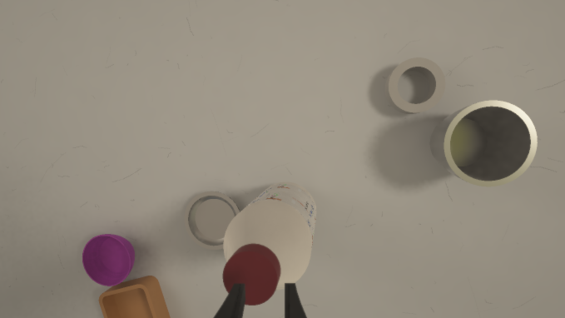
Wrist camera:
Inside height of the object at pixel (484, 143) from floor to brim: 5.6 cm
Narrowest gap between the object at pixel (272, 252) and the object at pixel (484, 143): 11.2 cm
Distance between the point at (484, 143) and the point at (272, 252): 23.2 cm
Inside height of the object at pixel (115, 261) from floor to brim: 1.8 cm
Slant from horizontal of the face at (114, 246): 0°
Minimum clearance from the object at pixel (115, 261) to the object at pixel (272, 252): 13.4 cm
